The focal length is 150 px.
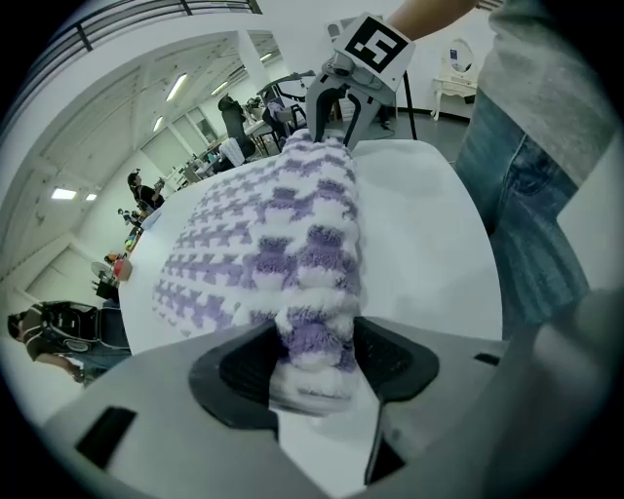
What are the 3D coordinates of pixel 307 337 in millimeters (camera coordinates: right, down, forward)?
(-4, 62, 92)

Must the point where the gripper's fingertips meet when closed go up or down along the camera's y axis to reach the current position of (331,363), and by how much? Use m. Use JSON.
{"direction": "down", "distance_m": 0.024}

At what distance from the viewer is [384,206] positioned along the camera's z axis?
6.08 inches

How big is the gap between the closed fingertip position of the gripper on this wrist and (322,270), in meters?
0.04

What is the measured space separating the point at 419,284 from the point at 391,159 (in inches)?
7.61

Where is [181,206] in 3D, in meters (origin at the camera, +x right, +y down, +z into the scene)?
(-0.452, -0.142, 0.398)

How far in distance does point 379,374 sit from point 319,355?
0.134 feet

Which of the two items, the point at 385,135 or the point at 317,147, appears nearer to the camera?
the point at 317,147

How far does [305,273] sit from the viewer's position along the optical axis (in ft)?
0.37

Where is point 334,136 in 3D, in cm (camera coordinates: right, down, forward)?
(3.7, -19.1, 21.8)

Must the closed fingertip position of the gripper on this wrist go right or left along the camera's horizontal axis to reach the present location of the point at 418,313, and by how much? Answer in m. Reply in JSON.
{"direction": "right", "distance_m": 0.076}

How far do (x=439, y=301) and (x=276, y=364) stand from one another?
140 mm

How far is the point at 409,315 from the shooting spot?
0.326ft

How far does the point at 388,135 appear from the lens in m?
1.70

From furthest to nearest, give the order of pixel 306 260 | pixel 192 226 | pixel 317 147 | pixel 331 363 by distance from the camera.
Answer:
pixel 192 226, pixel 317 147, pixel 306 260, pixel 331 363

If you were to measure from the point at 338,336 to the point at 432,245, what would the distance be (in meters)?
0.12

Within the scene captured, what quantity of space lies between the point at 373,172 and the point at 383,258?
0.13 m

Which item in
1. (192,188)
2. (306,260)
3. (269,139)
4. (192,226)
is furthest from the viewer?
(269,139)

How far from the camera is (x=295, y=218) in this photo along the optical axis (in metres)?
0.14

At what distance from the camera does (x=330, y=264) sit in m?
0.12

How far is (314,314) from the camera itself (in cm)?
9.9

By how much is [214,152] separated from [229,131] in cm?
51.4

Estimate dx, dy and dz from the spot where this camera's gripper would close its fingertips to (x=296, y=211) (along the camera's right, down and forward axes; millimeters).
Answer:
(-25, -90, 34)

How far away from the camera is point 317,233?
0.13 metres

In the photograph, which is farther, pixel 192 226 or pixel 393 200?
pixel 192 226

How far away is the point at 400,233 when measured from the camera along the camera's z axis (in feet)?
0.44

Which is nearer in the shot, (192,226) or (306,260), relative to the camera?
(306,260)
